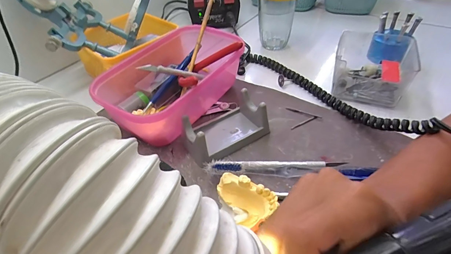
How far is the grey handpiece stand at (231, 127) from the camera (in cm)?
31.9
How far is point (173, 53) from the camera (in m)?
0.33
